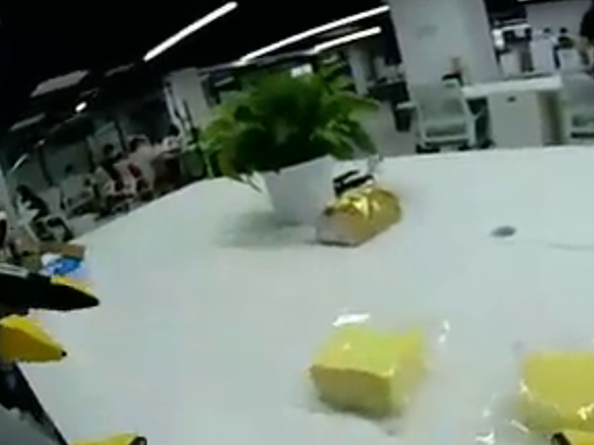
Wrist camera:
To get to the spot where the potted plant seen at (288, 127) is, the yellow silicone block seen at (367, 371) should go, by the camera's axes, 13 cm to the left, 33 cm up and 46 cm forward.
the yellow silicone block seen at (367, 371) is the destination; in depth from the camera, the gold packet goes closer
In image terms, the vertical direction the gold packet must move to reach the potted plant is up.
